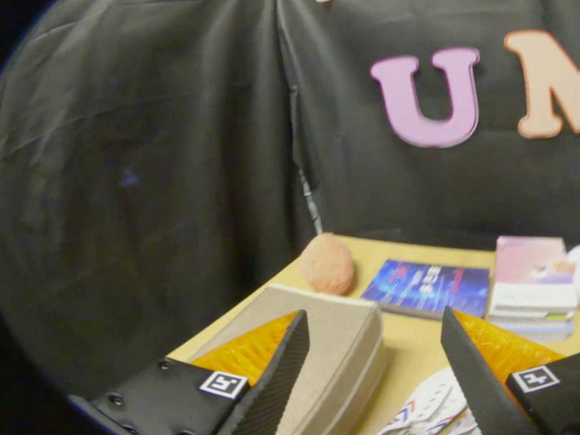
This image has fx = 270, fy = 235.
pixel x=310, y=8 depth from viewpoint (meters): 0.735
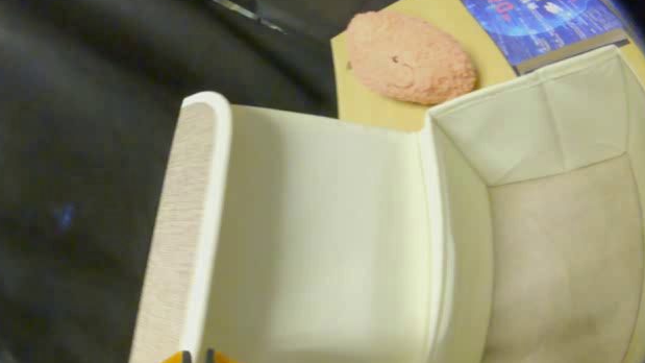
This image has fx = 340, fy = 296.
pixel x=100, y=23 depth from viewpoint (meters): 0.436
